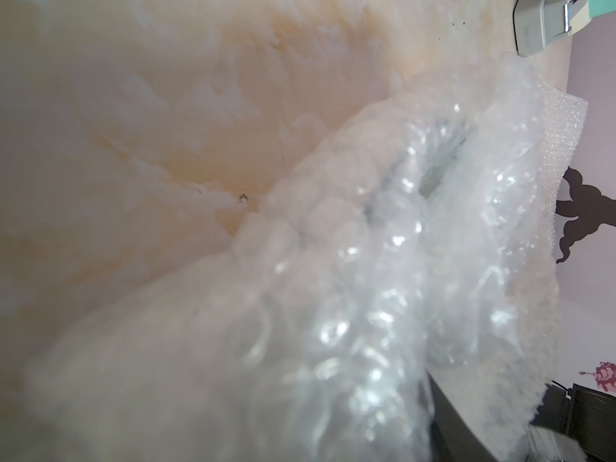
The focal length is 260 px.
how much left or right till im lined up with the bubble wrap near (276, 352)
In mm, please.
Left 13 millimeters
